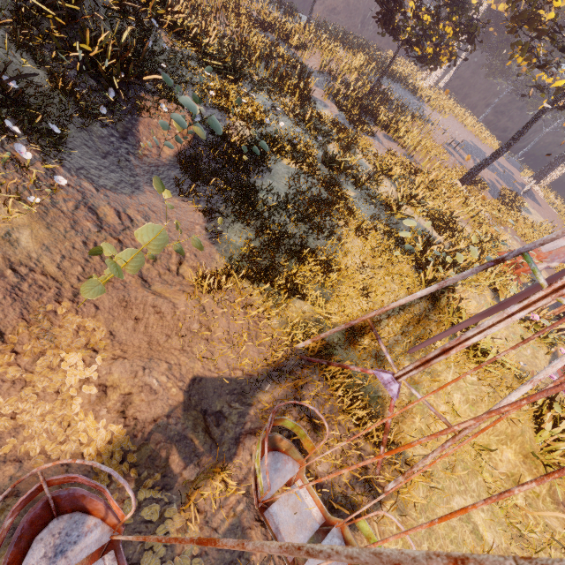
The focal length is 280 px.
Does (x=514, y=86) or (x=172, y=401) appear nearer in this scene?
(x=172, y=401)

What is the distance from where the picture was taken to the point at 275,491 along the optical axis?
4.22 meters

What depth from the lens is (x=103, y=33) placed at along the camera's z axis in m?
7.65

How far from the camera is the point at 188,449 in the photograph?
168 inches

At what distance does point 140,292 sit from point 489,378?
889 cm

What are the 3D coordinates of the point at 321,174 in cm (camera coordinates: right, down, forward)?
(179, -492, 1286)

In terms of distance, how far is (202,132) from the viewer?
8.41 metres

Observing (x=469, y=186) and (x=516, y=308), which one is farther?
(x=469, y=186)

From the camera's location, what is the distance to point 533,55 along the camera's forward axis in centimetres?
1880

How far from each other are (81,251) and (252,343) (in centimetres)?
377

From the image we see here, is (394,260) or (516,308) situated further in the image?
(394,260)

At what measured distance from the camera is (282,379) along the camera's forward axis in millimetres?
5645

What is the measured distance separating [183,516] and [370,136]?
75.7ft

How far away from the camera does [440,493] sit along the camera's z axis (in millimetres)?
5484

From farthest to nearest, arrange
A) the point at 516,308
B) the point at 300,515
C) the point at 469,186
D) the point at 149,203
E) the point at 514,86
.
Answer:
the point at 514,86 → the point at 469,186 → the point at 149,203 → the point at 300,515 → the point at 516,308

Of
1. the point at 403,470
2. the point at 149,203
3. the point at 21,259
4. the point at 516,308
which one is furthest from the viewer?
the point at 149,203

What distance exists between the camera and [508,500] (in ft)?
20.6

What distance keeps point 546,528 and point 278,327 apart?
278 inches

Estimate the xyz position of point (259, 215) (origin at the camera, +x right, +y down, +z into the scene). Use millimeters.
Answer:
(-746, -2125, 9008)

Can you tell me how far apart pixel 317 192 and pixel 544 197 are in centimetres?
4874

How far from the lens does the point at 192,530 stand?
11.9 ft

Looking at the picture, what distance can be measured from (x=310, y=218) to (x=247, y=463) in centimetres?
810

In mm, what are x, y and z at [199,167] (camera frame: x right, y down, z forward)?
(-2782, -3842, 9422)
